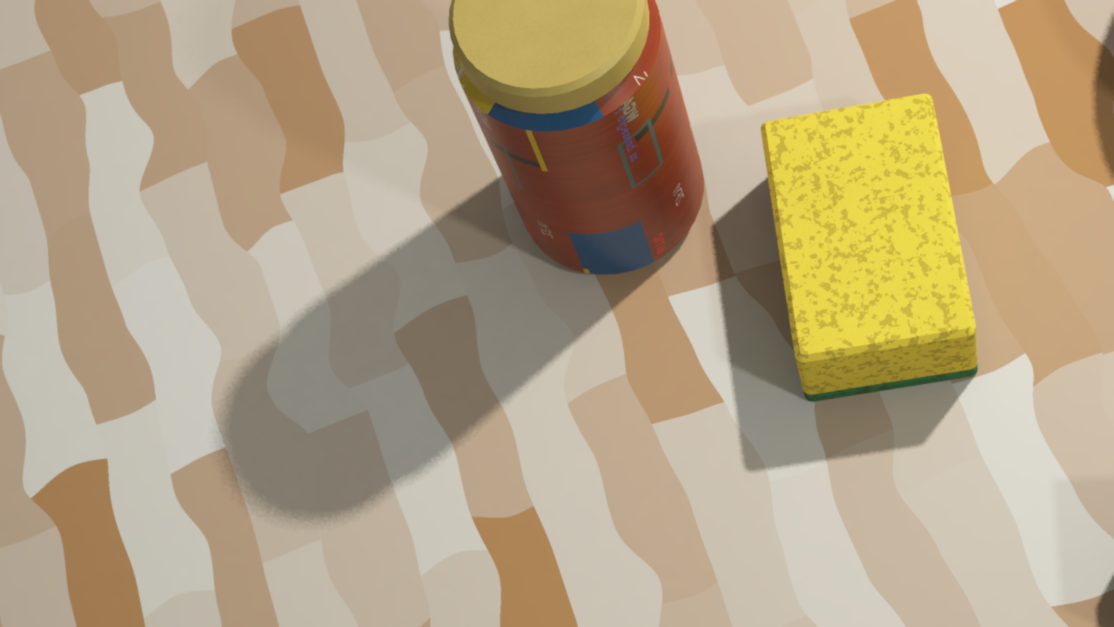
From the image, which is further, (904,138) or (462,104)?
(462,104)

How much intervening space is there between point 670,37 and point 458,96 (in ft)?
0.28

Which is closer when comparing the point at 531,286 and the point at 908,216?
the point at 908,216

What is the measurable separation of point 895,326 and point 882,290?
0.046 feet

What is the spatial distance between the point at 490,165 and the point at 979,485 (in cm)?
22.4

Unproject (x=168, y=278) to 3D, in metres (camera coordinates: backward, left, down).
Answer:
(-0.872, 0.150, -0.014)

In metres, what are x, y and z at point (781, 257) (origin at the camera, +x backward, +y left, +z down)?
(-0.785, -0.078, -0.019)

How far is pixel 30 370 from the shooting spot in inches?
34.14

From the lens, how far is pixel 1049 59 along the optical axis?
2.755 ft

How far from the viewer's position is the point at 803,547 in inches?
30.78

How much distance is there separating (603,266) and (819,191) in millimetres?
86

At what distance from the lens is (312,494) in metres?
0.82

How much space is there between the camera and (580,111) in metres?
0.73

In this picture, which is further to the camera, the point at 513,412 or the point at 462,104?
the point at 462,104

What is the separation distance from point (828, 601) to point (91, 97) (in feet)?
1.20

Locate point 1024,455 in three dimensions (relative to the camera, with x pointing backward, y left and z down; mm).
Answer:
(-780, -161, 49)

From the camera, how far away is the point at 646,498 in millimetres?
800

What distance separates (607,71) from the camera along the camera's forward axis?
71.6 centimetres

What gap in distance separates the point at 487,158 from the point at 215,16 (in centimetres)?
13.7

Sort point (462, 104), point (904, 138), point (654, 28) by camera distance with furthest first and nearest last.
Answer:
1. point (462, 104)
2. point (904, 138)
3. point (654, 28)

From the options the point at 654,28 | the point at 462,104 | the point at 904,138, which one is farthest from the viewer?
the point at 462,104

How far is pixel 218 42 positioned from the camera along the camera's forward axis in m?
0.91

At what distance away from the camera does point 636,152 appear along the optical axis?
2.494ft
